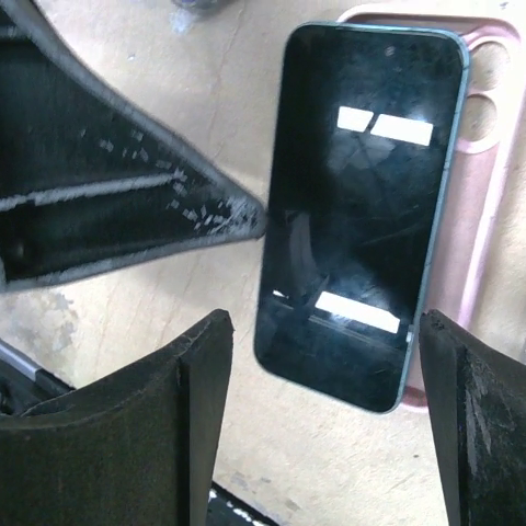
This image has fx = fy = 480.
Question: Tell me the sideways distance I'd have to cover to line up with the pink case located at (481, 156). A rough figure will do.
Answer: 57 millimeters right.

Question: How far must the jaws travel forward to reach the level of the phone located at (375, 79)? A rough figure will do.
Answer: 79 millimeters.

Question: If I wanted my jaws lined up with the phone located at (375, 79), how far would I slide sideways? A rough figure will do.
Answer: 18 millimeters right.

Question: How far away from the viewer does the pink case sit? A rough figure will do.
Answer: 174 millimeters.

